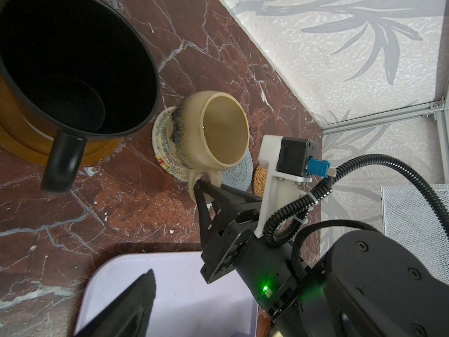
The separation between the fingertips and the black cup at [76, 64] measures 0.227m.
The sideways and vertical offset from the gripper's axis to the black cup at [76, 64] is 0.150m left and 0.091m up.
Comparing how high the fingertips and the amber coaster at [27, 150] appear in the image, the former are lower.
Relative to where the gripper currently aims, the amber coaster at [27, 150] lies 0.185m left and 0.028m up.
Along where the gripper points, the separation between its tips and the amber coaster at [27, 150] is 0.103m.
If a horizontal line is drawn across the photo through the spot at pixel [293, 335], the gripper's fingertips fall above it.
